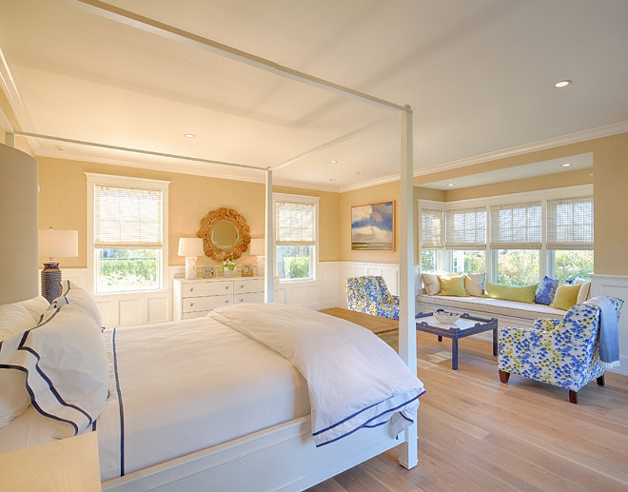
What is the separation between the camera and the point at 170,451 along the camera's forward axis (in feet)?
4.89

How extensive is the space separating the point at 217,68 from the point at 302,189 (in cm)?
461

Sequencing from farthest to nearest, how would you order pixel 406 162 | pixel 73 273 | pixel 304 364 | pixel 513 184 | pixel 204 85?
1. pixel 513 184
2. pixel 73 273
3. pixel 204 85
4. pixel 406 162
5. pixel 304 364

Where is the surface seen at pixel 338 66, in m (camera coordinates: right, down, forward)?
(0.17, -1.28, 2.47)

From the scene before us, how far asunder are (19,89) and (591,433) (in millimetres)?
5264

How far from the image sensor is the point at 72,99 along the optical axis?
304 centimetres

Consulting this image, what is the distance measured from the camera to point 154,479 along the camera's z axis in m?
1.43

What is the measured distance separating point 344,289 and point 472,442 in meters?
5.06

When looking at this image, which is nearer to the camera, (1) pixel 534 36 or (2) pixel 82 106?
(1) pixel 534 36

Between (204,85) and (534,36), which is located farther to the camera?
(204,85)

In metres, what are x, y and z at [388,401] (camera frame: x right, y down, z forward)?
(0.43, 0.90, 2.01)

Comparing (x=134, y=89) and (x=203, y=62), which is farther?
(x=134, y=89)

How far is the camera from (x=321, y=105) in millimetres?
3139

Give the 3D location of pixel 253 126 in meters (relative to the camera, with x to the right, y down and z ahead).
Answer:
(-0.65, -1.29, 3.73)

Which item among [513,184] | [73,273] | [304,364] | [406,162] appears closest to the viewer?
[304,364]

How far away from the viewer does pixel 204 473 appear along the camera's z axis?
5.07ft

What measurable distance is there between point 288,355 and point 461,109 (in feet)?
9.00

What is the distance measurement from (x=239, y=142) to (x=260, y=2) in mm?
2590

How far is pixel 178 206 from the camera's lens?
561cm

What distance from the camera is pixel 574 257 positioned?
5.06 metres

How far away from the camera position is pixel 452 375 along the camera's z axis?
382 cm

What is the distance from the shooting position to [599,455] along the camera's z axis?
2363 millimetres

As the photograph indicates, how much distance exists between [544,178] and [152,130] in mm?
5524
